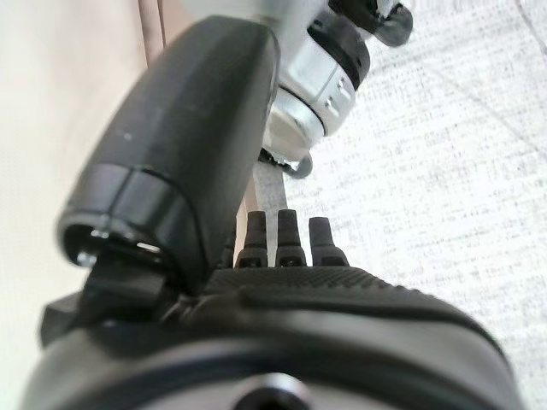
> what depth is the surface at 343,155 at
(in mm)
Depth: 528 mm.
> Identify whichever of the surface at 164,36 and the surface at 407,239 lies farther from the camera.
That would be the surface at 407,239.
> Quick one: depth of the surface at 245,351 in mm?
Somewhere near 48 mm.
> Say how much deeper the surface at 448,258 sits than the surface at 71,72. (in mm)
Depth difference is 224 mm.
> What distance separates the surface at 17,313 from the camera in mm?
Depth: 218 mm.
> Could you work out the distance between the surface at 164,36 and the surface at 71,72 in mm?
Straight line: 180 mm.
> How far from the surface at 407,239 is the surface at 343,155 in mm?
The distance is about 208 mm.
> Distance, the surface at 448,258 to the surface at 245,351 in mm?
Close to 586 mm.
